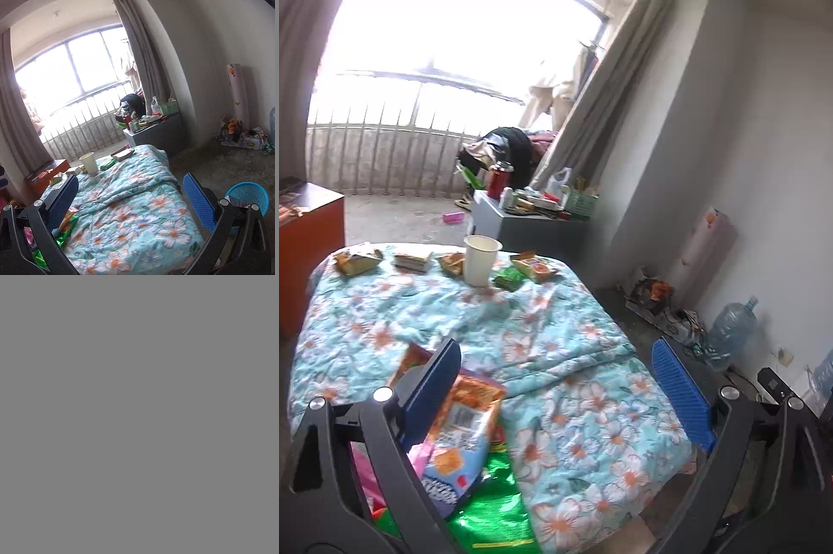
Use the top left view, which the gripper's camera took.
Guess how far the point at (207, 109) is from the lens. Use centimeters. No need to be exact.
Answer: around 129 cm
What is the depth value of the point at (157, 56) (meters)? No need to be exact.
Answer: around 1.33 m
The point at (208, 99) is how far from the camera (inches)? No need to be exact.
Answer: around 50 in
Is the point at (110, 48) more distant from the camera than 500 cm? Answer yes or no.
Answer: no
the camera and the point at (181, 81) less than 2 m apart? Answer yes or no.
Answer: yes
